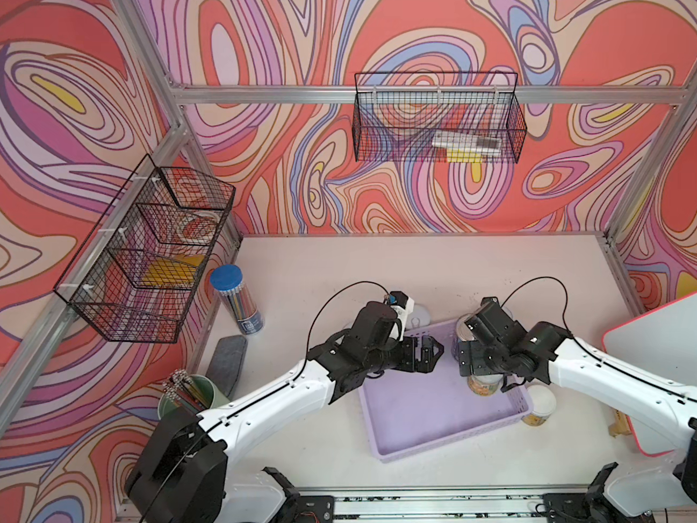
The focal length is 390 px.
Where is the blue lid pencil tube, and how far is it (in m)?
(251, 321), 0.971 m
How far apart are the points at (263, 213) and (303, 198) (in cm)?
14.8
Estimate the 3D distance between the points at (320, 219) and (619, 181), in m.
0.887
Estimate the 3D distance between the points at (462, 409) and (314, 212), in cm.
71.2
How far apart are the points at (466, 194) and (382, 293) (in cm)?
54.6
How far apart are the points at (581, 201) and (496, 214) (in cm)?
25.3
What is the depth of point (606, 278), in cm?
114.0
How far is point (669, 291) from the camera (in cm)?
101.4
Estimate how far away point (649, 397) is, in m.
0.472
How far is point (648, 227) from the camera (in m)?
1.098
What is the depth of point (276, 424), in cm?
49.9
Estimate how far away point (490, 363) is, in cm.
71.8
